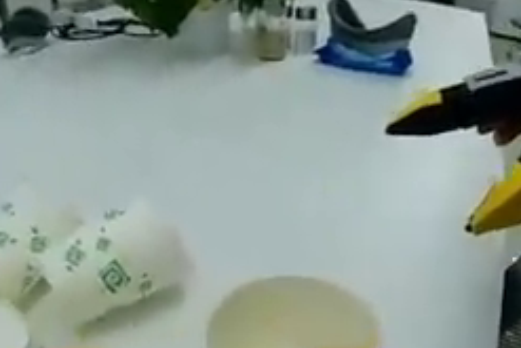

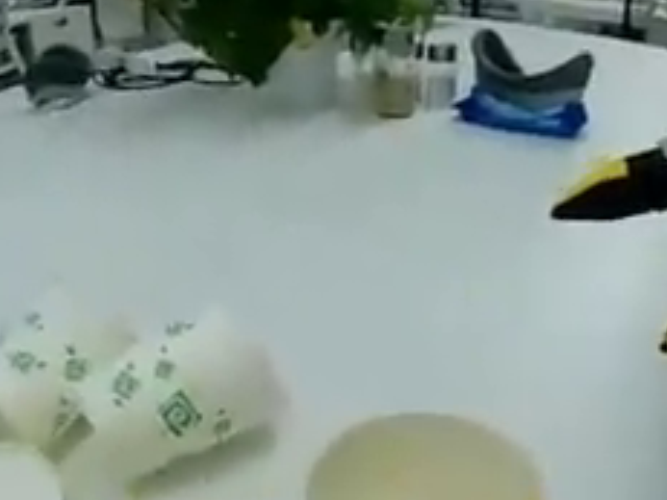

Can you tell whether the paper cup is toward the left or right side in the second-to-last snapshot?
left
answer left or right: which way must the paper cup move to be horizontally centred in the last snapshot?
right
